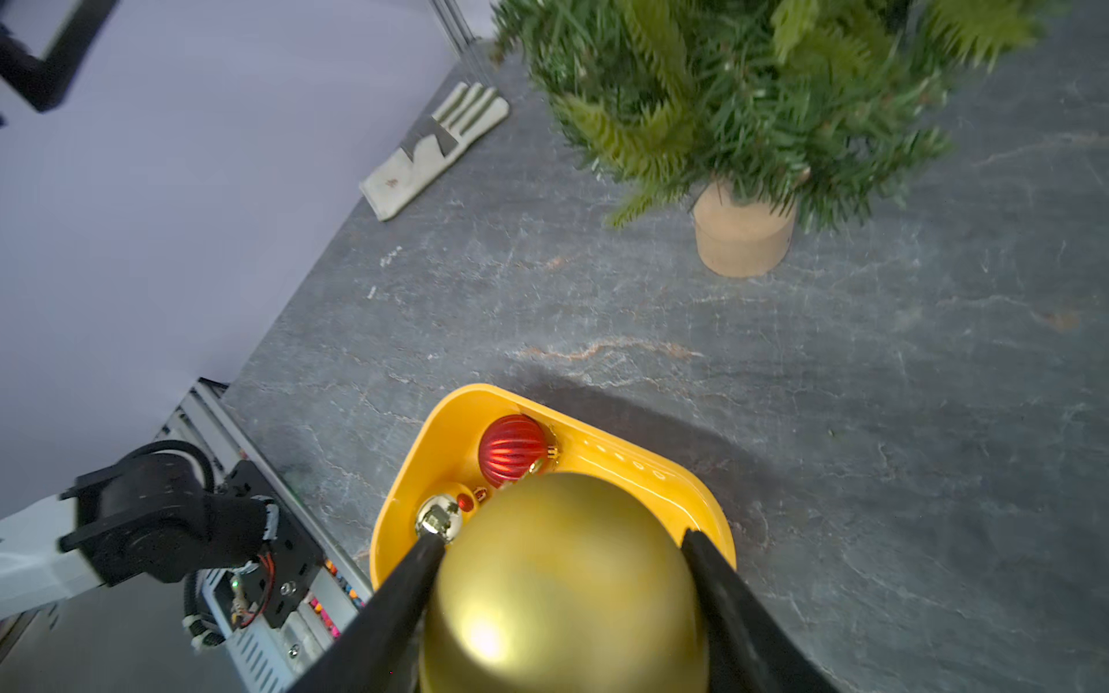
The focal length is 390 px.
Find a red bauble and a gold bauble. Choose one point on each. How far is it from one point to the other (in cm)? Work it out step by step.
Red bauble: pixel (514, 441), depth: about 30.1 cm
Gold bauble: pixel (564, 607), depth: about 6.6 cm
Gap across the image: about 4.8 cm
Depth gap = 30.1 - 6.6 = 23.5 cm
Total distance = sqrt(gap across the image^2 + depth gap^2) = sqrt(4.8^2 + 23.5^2) = 24.0 cm
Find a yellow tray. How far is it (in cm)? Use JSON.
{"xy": [441, 465], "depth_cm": 33.8}
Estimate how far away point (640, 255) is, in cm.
39.3
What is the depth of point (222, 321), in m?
0.590
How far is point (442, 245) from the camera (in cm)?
51.6
